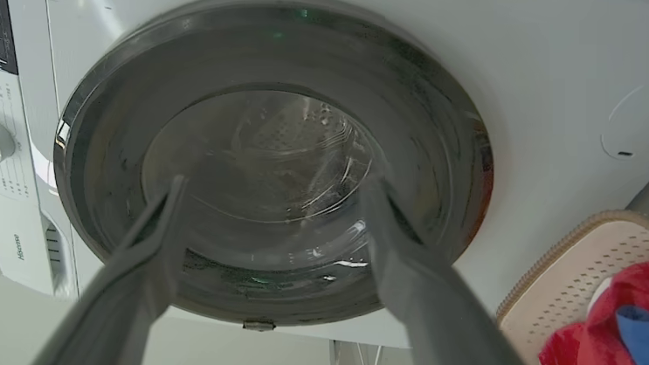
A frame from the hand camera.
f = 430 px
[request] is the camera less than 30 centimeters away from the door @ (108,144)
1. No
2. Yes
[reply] 1
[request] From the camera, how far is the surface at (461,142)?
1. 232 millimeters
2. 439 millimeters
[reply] 2
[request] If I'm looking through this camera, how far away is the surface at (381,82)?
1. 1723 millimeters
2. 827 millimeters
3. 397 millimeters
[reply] 3
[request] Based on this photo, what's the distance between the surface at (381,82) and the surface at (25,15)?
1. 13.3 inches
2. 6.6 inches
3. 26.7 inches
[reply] 1
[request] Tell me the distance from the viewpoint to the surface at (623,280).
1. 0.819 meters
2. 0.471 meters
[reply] 2
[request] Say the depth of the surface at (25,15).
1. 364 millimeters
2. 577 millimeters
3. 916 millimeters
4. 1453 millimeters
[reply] 1
